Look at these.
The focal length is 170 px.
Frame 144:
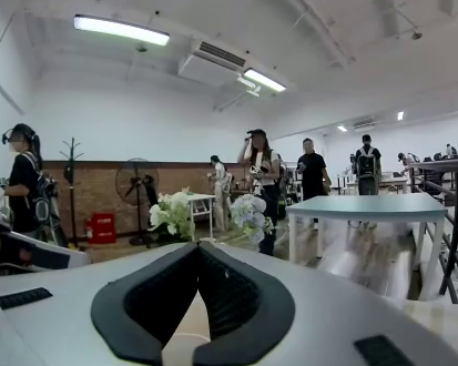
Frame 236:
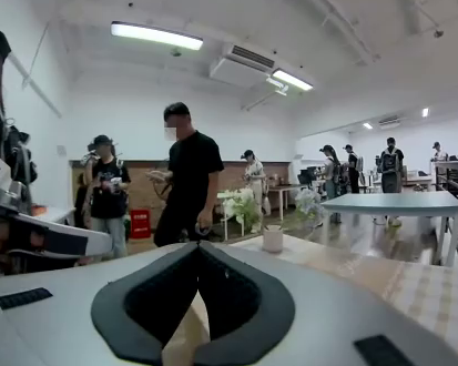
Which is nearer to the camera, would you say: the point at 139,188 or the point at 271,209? the point at 139,188
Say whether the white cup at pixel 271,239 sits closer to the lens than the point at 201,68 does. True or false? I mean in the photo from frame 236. true
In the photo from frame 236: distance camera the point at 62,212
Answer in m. about 1.09 metres
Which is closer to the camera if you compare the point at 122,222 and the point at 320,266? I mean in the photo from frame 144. the point at 320,266
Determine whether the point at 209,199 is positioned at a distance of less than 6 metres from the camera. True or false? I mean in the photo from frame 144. true
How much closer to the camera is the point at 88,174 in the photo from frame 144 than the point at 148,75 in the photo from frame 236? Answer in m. 0.43 metres
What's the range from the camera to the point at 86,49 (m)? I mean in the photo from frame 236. about 1.62 metres
